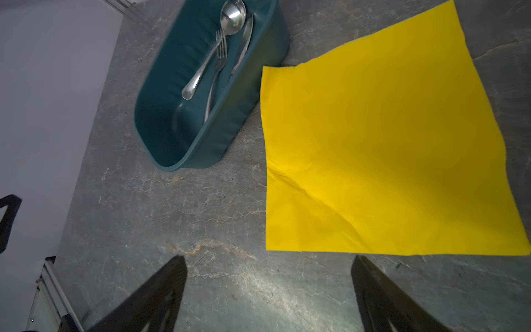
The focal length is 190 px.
Question: quick one: does the fork at 220,57 move right or left to get to the napkin at 388,149?
Answer: right

Question: Looking at the photo, should the gripper move up or down to increase its distance from the napkin at 388,149?
Answer: down

Question: Out of reach or not: with a 500 millimeters straight-line reach from the fingertips, is the spoon at 233,17 out of reach? Write 1 for yes and 0 for no.
Answer: 0

Question: Does the fork at 220,57 have to move farther from or closer to the camera to get to the napkin at 388,149?
Answer: closer

